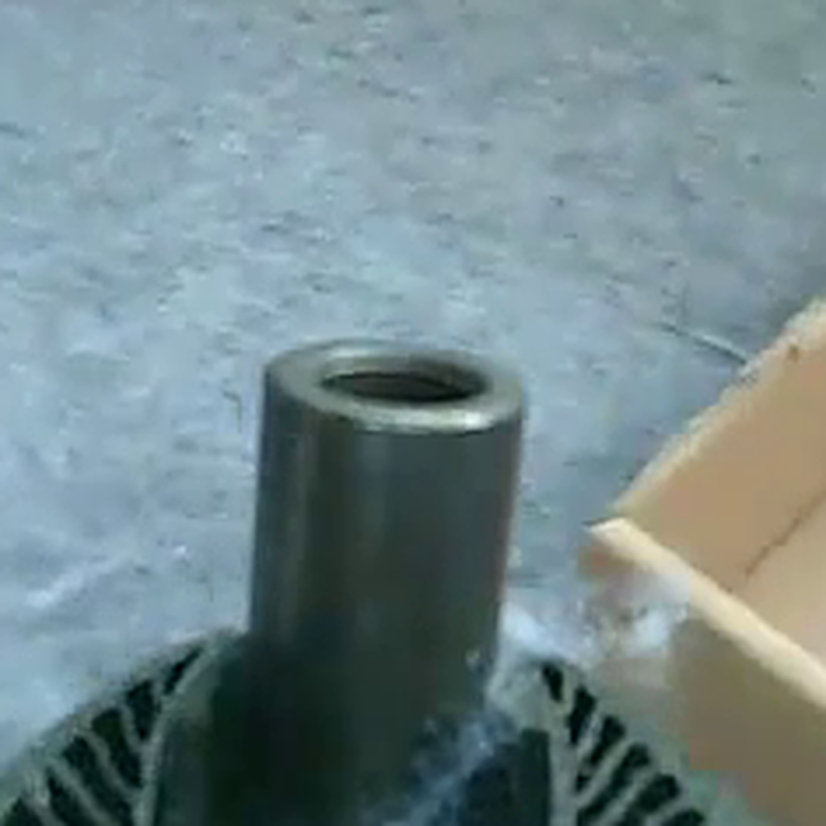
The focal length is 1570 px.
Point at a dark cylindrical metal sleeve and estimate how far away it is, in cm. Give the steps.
Location: (390, 446)
Endpoints: (255, 601), (499, 623)
Apparent span = √((499 - 255)² + (623 - 601)²) = 245 px
True span ≈ 1.8 cm
Distance = focal length · true span / apparent span = 1570 · 1.8 / 245 = 11.5 cm
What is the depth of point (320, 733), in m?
0.113
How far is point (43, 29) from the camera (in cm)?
33.5
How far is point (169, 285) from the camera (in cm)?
28.0
